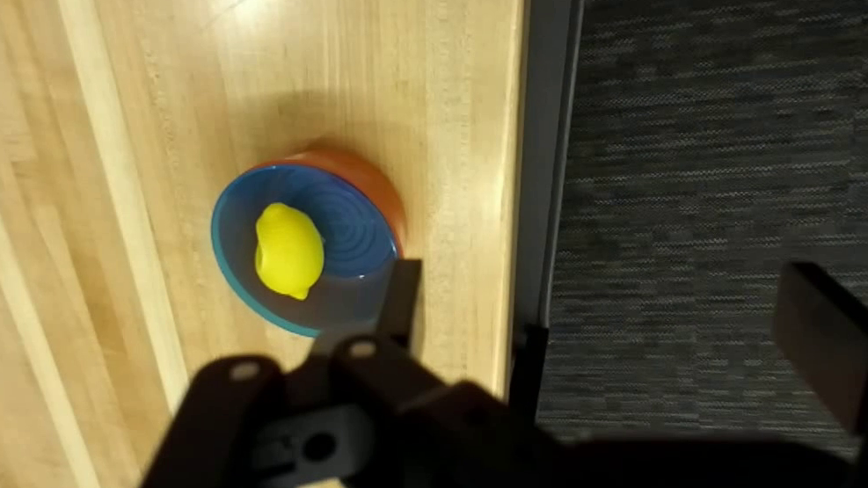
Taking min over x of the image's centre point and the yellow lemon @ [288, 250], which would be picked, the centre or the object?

the object

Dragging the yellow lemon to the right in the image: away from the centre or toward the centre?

toward the centre

